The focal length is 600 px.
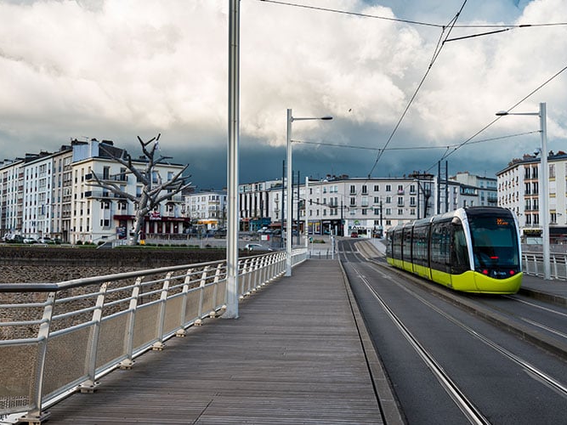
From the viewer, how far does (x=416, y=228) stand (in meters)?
31.0

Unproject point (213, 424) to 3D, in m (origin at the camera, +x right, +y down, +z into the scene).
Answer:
(-0.60, 1.83, 5.17)

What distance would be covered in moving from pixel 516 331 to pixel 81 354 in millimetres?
9208

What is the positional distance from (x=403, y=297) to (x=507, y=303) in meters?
3.77

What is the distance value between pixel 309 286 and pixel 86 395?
1780 cm

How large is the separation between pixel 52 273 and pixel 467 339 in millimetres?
38186

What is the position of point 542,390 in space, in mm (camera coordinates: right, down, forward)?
(3180, 2186, 7448)

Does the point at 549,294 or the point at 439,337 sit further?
the point at 549,294

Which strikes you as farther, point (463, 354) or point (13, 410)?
point (463, 354)

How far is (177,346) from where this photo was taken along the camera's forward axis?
9222 millimetres

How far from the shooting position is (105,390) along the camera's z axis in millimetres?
6274

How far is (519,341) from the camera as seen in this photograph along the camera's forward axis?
38.1 ft

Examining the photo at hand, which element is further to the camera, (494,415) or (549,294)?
(549,294)

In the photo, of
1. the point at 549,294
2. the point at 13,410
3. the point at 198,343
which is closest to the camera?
the point at 13,410

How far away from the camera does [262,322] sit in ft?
41.1

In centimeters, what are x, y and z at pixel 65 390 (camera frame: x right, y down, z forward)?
(-211, 172, 576)

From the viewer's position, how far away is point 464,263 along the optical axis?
21186mm

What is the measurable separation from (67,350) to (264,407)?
6.45 ft

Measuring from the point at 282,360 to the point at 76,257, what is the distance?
3988 cm

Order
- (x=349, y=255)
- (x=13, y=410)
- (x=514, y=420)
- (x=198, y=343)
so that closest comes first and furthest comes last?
(x=13, y=410)
(x=514, y=420)
(x=198, y=343)
(x=349, y=255)

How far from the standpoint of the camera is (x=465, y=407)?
660 cm

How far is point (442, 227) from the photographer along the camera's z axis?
2405 cm

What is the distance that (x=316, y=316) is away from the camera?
44.9ft
